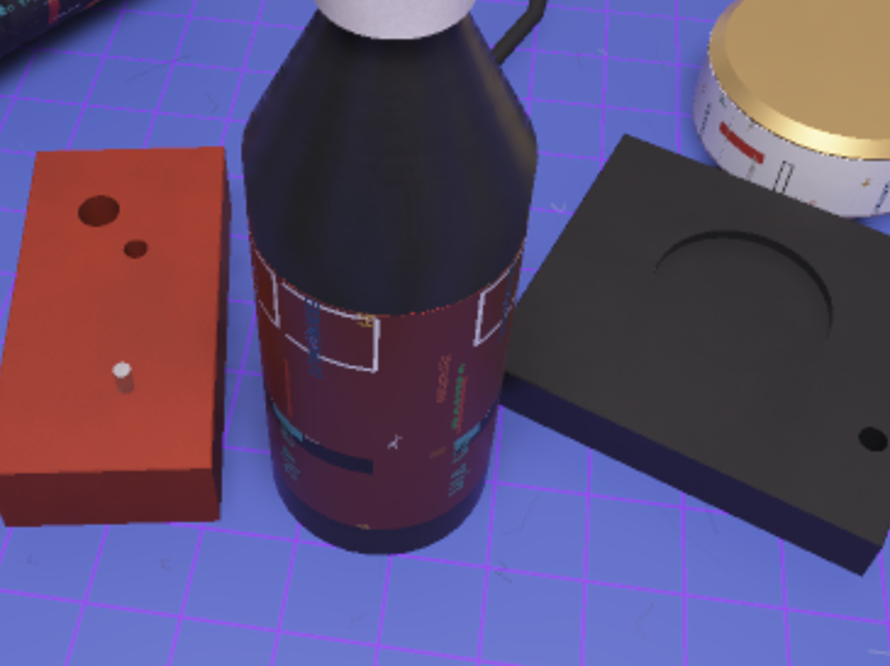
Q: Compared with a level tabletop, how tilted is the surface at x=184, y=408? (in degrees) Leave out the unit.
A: 0
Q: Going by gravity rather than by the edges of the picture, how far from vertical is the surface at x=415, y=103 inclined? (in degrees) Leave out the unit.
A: 26
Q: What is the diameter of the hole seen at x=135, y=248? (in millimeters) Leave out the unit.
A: 7
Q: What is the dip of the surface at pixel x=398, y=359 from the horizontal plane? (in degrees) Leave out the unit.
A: 90
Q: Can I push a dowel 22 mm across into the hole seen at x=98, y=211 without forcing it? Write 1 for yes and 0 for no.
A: 0
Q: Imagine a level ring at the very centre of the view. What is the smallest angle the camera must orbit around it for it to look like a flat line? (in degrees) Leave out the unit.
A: 54
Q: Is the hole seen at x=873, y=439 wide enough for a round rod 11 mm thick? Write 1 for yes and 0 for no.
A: 0
